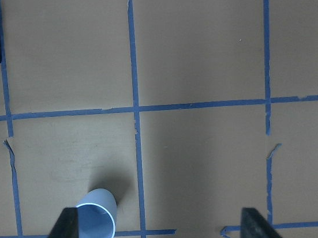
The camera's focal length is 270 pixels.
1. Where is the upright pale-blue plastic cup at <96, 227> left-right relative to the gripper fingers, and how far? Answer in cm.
Best guess: 8.5 cm to the left.
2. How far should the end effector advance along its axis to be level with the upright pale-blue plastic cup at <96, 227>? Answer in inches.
11.9 in ahead.
